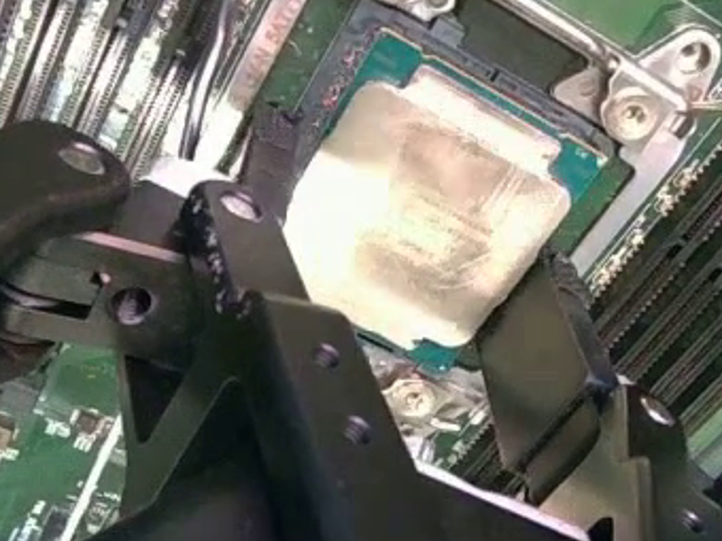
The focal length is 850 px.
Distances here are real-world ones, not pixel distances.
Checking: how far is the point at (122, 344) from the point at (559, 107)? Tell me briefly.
My estimate is 0.083 metres.
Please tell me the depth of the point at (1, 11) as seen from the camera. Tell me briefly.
Maybe 0.133 metres.
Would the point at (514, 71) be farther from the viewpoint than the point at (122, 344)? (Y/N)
Y
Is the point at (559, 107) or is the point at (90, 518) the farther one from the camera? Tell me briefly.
Probably the point at (90, 518).
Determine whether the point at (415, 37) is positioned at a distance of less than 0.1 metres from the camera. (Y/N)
N
